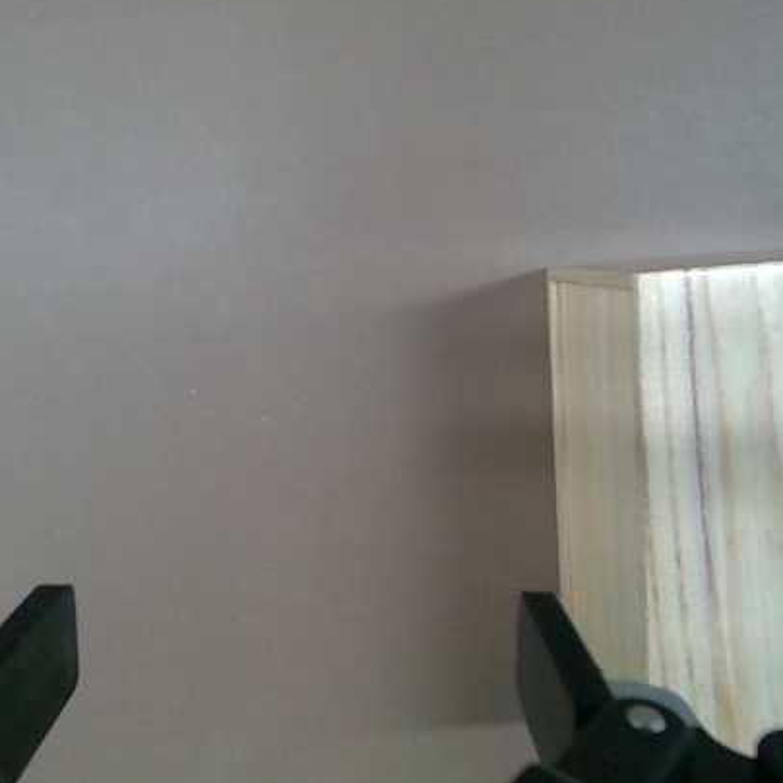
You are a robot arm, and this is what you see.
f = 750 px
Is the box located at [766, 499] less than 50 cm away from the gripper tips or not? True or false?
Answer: True
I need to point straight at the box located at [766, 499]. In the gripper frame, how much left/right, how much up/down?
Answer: Right 25.5 cm and down 4.7 cm
